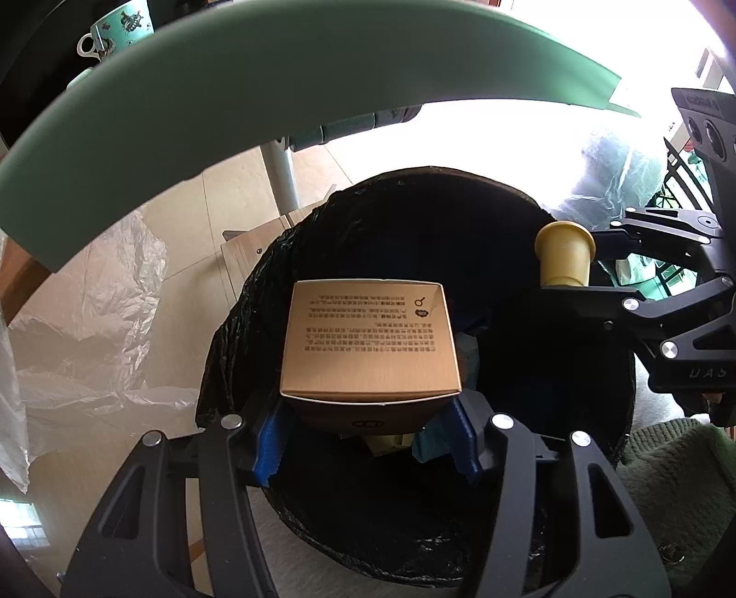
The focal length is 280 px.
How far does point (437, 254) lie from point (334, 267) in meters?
0.082

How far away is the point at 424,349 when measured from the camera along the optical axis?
0.089m

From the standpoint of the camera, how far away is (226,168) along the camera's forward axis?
1110 mm

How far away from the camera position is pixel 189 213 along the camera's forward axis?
3.251 ft

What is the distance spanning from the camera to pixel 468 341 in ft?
0.884

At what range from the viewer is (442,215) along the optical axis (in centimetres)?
18.0

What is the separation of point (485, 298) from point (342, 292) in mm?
180

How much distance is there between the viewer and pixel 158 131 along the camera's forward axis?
0.128ft

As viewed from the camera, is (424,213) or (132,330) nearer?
(424,213)

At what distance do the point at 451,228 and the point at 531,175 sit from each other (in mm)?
1312

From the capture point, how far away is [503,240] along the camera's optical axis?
0.186 meters

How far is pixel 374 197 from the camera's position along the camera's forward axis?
6.29 inches

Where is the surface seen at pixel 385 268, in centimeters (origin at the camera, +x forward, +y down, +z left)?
(20.2, -2.3, -1.5)

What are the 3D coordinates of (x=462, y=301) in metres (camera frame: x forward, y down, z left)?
(0.250, 0.001, -0.090)

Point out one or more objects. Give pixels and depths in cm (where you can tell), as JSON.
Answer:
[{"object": "mug", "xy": [121, 27]}, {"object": "tan cardboard box", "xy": [373, 341], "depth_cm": 9.0}, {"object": "black bag", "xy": [377, 217], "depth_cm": 16.9}]

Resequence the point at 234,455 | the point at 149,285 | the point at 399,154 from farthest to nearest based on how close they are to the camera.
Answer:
the point at 399,154 → the point at 149,285 → the point at 234,455

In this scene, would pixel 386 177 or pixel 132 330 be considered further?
pixel 132 330

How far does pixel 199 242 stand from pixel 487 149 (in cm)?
143.9
